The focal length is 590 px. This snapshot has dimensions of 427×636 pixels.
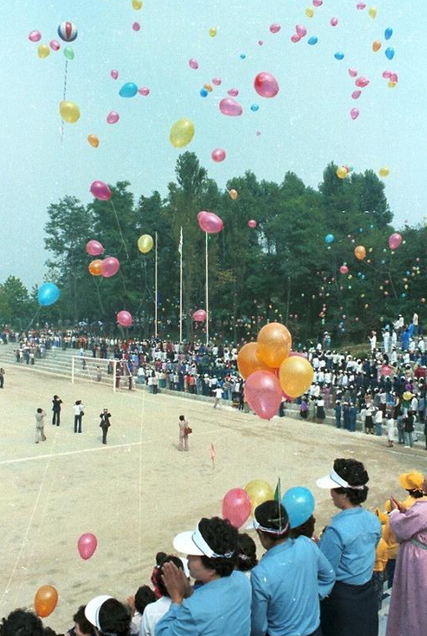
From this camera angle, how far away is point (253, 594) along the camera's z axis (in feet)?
8.14

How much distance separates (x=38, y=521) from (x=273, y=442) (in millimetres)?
6934

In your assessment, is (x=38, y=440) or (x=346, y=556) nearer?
(x=346, y=556)

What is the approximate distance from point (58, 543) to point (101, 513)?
119 cm

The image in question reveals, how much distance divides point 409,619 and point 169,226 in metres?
33.1

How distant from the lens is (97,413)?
17633 millimetres

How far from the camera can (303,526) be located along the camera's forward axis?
3.10 metres

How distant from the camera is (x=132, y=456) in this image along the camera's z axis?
12.7m

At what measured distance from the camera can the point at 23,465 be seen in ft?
39.0

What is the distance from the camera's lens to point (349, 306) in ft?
97.4

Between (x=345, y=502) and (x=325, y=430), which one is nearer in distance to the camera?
(x=345, y=502)

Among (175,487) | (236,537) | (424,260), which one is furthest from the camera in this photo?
(424,260)

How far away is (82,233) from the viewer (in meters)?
37.4

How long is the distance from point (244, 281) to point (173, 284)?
5.14 metres

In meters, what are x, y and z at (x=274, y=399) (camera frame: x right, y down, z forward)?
(0.63, 0.84, 6.15)

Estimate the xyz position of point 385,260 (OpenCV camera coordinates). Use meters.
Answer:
(8.18, -2.72, 28.23)

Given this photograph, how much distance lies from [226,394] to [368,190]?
3736 centimetres

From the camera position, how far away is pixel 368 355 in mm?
22806

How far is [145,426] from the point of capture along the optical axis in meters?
16.1

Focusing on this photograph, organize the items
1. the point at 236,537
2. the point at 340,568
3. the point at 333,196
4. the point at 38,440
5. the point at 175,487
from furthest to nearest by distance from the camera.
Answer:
the point at 333,196 → the point at 38,440 → the point at 175,487 → the point at 340,568 → the point at 236,537

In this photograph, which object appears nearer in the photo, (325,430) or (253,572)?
(253,572)

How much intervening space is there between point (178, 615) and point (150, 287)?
3457 centimetres

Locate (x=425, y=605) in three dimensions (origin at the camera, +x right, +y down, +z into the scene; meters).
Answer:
(1.05, 1.41, 2.92)
